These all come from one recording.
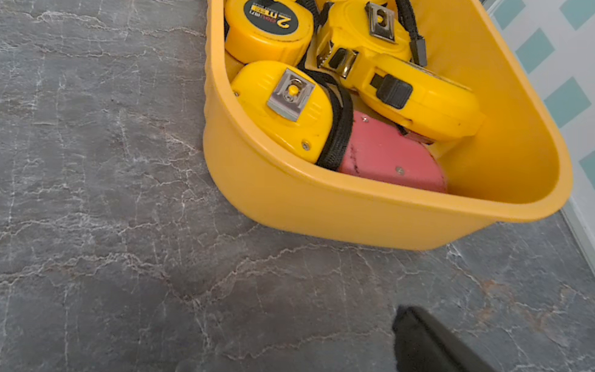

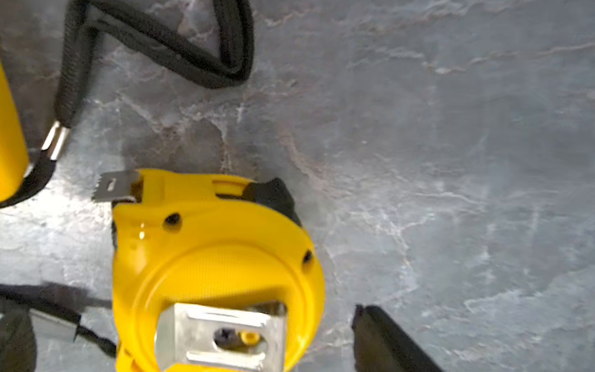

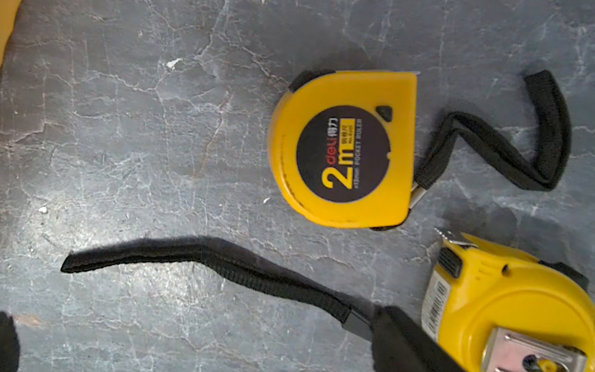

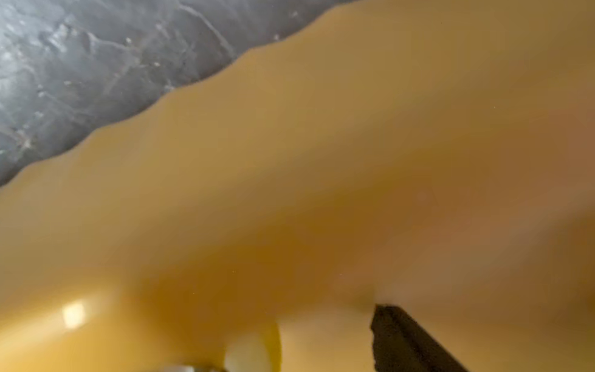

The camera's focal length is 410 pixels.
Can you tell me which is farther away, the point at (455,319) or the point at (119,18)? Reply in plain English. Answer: The point at (455,319) is deeper.
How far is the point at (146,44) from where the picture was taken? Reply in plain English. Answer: 7.5 cm from the camera.
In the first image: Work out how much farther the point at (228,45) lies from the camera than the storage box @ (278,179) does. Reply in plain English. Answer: Close to 8.2 cm.
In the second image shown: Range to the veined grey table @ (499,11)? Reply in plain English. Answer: 12.9 cm, roughly.
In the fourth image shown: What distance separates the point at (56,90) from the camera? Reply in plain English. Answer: Roughly 7.4 cm from the viewpoint.
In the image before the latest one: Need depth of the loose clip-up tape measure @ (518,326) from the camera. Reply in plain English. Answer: About 19.3 cm.
